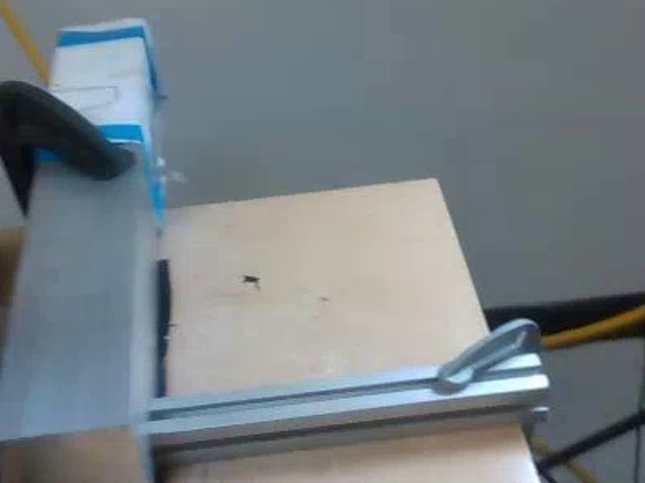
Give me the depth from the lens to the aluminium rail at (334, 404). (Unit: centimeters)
Estimated at 59.5 cm.

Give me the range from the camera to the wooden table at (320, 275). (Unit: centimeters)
Roughly 72.6 cm.

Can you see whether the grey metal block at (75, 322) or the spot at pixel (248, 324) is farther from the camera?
The spot at pixel (248, 324) sits farther back.

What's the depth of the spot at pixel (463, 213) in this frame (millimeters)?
That's 1475 mm.

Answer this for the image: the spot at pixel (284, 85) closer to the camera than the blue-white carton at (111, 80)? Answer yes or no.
no

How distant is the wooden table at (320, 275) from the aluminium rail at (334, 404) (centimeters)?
Approximately 15.0 cm.

